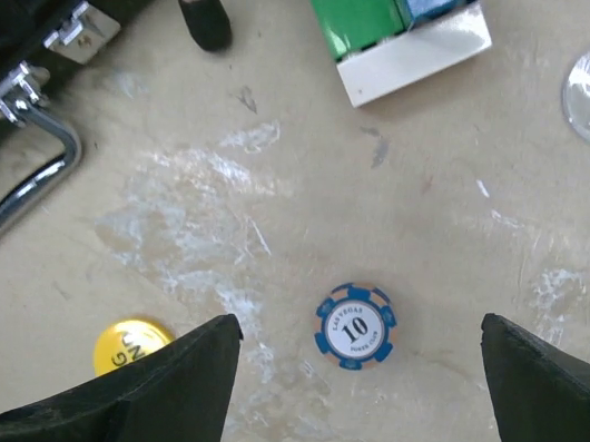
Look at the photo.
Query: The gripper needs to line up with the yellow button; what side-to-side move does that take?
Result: 120 mm to the left
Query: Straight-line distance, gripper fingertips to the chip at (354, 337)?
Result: 82 mm
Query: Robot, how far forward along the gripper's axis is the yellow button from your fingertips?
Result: 68 mm
